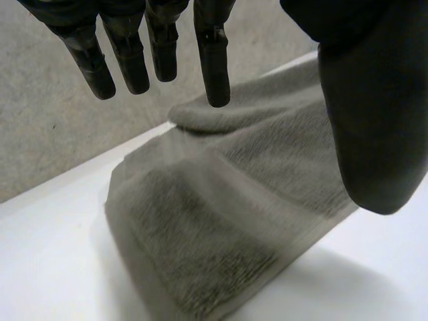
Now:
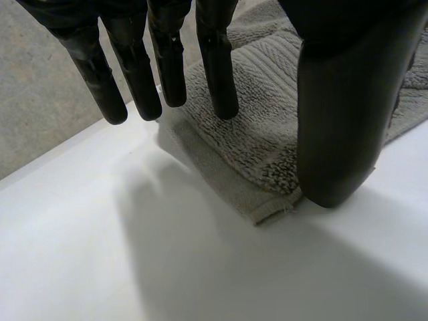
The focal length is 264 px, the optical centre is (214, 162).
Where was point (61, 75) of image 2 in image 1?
[30, 129]
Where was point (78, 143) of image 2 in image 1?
[37, 196]
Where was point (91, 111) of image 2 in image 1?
[56, 164]
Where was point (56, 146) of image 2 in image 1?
[14, 197]
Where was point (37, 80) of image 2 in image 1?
[4, 133]
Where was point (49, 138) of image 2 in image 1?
[7, 189]
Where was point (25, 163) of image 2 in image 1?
out of view
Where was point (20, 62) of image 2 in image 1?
out of view
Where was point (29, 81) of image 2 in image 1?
out of view
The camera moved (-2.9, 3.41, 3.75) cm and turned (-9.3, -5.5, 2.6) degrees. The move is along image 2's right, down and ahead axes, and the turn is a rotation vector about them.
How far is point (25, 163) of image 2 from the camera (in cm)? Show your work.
Same point in image 1: out of view, so can't triangulate
Estimated depth ~ 54.4 cm
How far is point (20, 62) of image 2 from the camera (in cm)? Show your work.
Same point in image 1: out of view, so can't triangulate
Estimated depth ~ 50.2 cm
